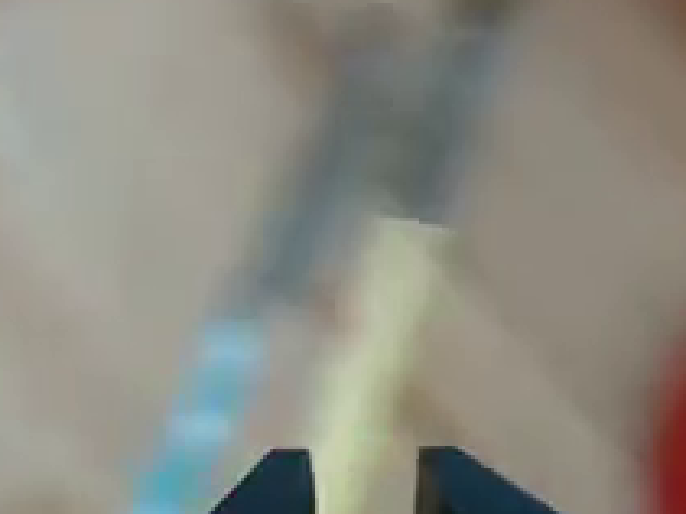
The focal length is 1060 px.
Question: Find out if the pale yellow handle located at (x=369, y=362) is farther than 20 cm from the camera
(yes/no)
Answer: yes

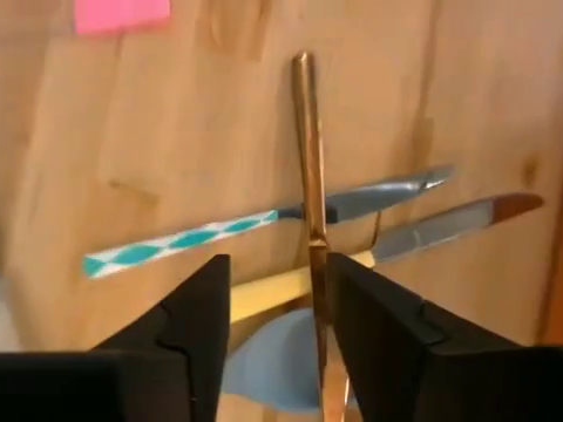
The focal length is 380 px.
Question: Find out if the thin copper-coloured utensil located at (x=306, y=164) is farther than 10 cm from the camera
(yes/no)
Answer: yes

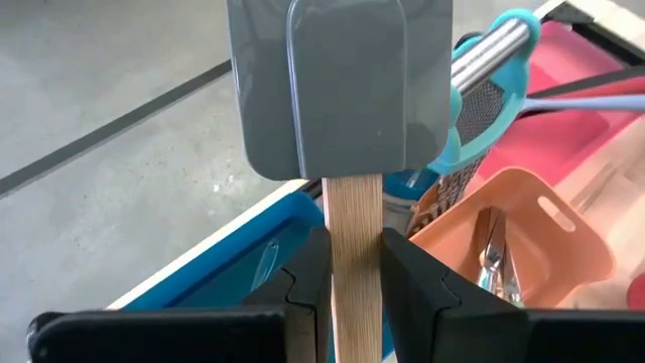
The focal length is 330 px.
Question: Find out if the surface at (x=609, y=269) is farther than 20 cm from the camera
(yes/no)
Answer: yes

